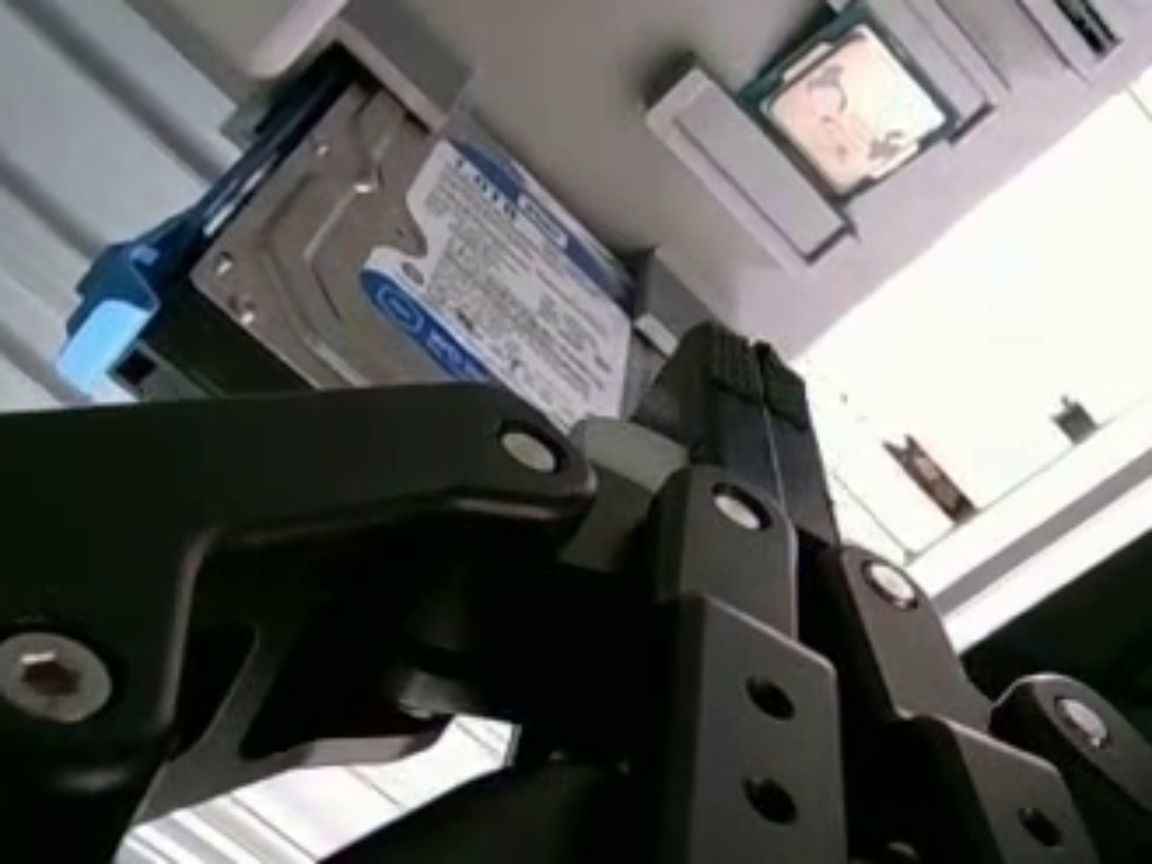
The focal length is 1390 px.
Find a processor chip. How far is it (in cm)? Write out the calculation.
Location: (856, 117)
Edge pixels: (805, 54), (900, 166)
Span in the image = √((900 - 805)² + (166 - 54)²) = 147 px
Real span ≈ 3.4 cm
Depth = focal length × real span / span in the image = 1390 × 3.4 / 147 = 32.1 cm
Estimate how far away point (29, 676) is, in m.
0.071
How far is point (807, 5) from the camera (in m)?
0.314
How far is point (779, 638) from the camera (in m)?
0.105
